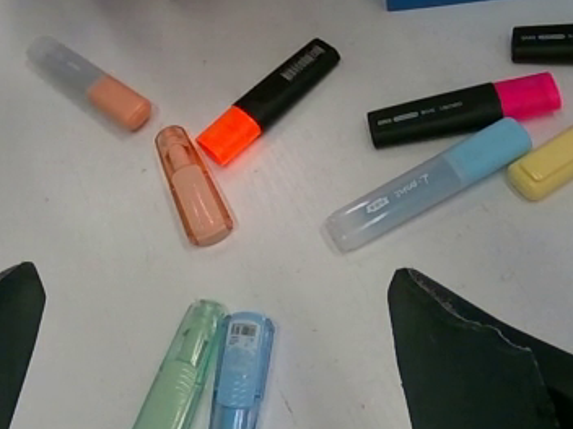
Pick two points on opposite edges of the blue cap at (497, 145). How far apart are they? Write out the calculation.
Actual span ≈ 4.4 cm
Opposite edges: (456, 170), (525, 129)
Apparent span = √((525 − 456)² + (170 − 129)²) = 80 px
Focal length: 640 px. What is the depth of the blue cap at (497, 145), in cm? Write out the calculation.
Depth = focal length × actual span / apparent span = 640 × 4.4 / 80 = 35.2 cm
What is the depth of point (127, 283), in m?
0.368
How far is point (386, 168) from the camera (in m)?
0.369
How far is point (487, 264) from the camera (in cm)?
33.1
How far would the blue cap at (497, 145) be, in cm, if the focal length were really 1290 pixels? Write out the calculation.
Depth = focal length × actual span / apparent span = 1290 × 4.4 / 80 = 71.0 cm
